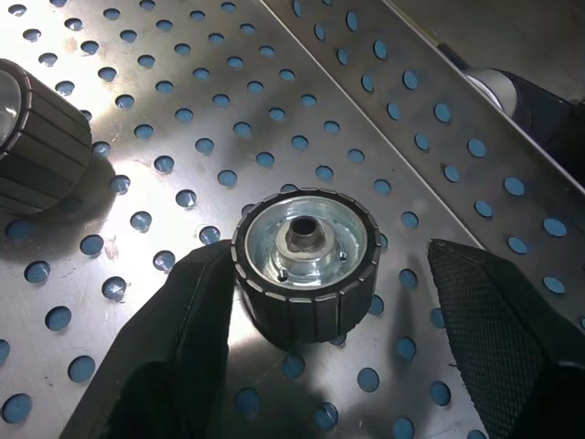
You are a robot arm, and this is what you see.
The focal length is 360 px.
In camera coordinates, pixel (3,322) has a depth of 9.0 cm.
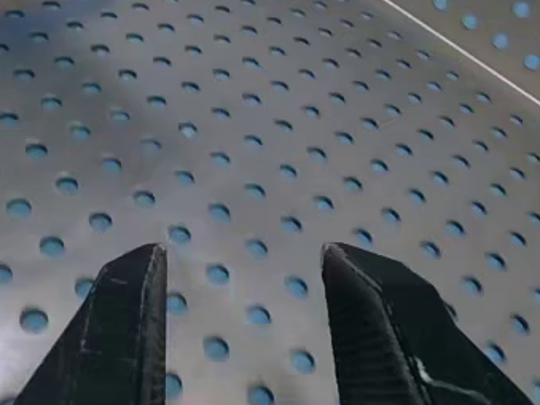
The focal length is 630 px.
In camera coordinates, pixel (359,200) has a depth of 20.1 cm.
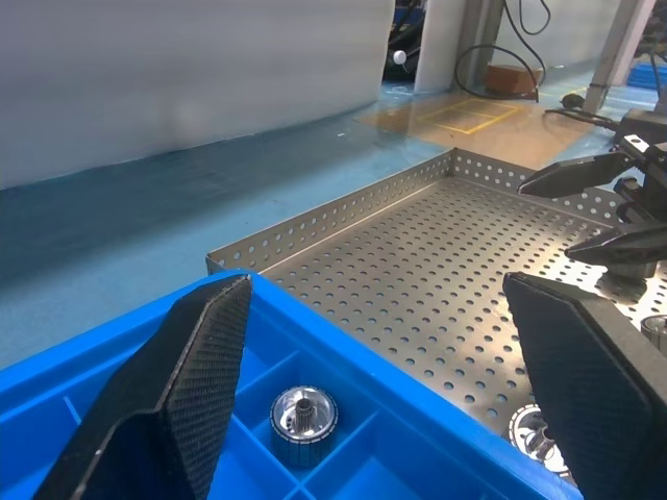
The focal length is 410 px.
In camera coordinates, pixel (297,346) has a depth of 22.6 cm.
